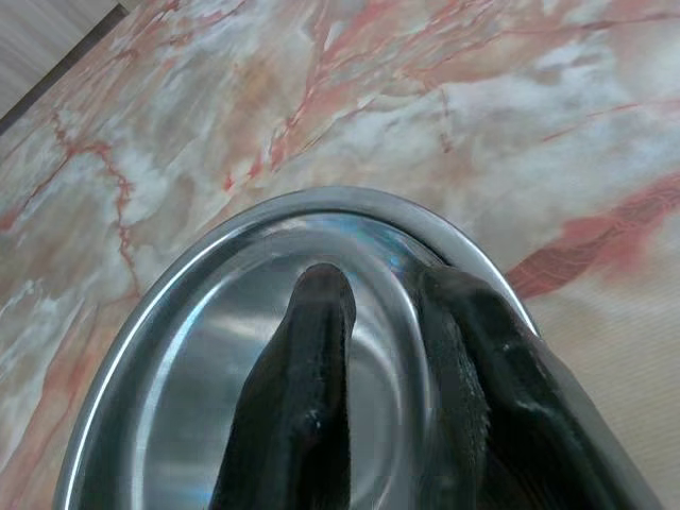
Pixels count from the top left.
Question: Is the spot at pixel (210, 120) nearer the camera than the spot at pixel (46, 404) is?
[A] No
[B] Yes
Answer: [A] No

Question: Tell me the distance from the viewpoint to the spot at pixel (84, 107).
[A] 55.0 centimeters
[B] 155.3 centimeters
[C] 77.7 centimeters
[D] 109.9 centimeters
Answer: [A] 55.0 centimeters

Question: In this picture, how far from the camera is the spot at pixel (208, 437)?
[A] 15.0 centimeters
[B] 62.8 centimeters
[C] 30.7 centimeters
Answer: [A] 15.0 centimeters

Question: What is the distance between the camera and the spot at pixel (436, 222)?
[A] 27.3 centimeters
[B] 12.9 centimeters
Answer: [B] 12.9 centimeters

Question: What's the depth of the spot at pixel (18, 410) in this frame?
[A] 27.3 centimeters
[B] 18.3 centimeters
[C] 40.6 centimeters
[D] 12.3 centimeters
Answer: [A] 27.3 centimeters

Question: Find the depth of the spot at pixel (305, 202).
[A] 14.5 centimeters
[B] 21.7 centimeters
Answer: [A] 14.5 centimeters

